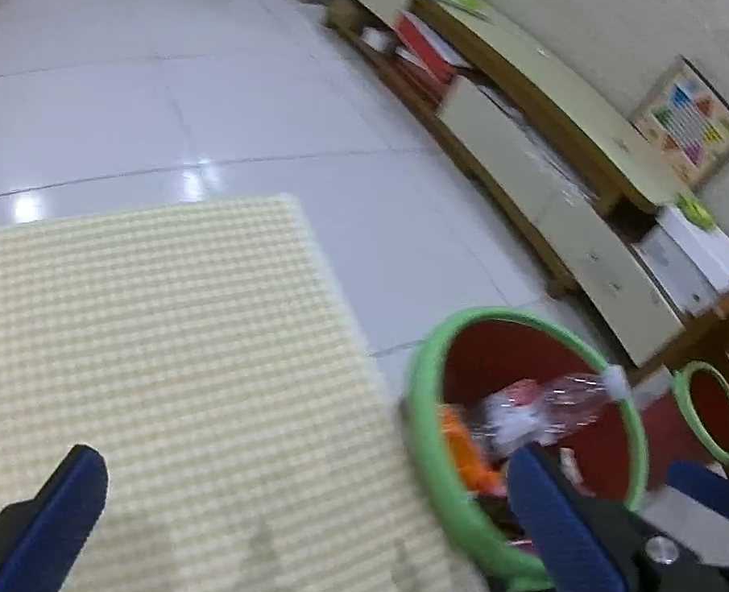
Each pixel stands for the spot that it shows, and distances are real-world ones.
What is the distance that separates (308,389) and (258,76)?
1375mm

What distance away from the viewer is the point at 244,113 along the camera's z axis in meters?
1.305

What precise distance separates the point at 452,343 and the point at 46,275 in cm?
33.8

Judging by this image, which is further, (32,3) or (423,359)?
(32,3)

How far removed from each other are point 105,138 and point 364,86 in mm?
934

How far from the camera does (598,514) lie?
80 millimetres

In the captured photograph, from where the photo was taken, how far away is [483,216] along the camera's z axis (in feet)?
4.538

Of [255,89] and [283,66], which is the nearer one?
[255,89]

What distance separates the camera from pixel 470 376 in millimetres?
502

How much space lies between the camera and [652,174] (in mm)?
1108

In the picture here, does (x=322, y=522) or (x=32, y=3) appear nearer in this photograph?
(x=322, y=522)

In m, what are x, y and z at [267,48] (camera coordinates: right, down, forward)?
(-0.331, -0.896, 1.608)

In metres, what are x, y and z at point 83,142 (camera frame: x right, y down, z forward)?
(-0.675, -0.382, 1.028)

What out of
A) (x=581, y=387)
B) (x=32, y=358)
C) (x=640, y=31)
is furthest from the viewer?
(x=640, y=31)

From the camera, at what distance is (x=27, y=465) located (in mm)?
240

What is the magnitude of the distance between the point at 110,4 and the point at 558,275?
1.881m

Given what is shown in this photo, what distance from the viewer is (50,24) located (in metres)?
1.331

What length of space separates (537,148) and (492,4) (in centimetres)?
82.2

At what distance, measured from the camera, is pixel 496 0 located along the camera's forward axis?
5.264ft

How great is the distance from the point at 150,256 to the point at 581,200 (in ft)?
3.559

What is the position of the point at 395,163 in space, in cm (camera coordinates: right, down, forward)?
(9.5, -38.1, 139.2)

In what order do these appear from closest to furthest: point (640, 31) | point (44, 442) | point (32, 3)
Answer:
point (44, 442) < point (640, 31) < point (32, 3)

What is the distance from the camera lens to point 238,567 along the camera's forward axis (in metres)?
0.257
